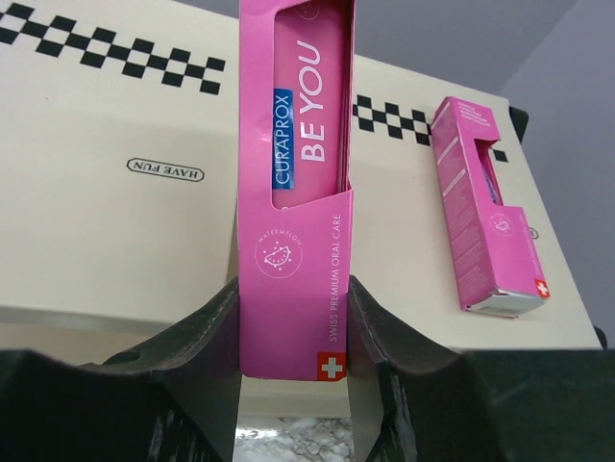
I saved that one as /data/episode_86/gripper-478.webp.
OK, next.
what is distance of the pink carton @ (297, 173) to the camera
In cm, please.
14.2 centimetres
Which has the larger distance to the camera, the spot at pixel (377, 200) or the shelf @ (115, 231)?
the spot at pixel (377, 200)
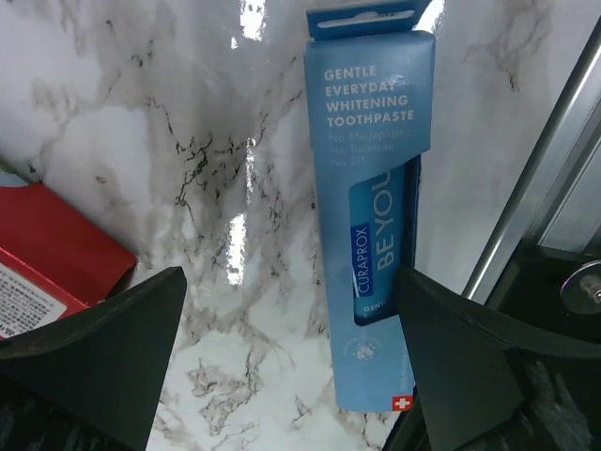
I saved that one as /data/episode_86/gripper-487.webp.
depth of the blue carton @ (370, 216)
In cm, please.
12.2 centimetres
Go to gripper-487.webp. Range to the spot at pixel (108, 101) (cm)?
14.3 centimetres
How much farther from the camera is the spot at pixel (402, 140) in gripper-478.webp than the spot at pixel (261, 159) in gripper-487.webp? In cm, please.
13.6 centimetres
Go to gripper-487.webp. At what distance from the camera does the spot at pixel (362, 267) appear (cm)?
13.0 centimetres
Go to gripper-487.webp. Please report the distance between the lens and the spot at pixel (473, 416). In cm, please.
8.2 centimetres
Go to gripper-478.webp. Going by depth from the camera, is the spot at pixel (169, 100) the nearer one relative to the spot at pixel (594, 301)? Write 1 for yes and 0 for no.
1
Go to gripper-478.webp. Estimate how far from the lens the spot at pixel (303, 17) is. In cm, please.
13.5 centimetres
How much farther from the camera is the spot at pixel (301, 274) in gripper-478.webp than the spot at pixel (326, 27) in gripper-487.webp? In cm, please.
3.1 centimetres
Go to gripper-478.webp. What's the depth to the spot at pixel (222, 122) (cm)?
23.9 centimetres
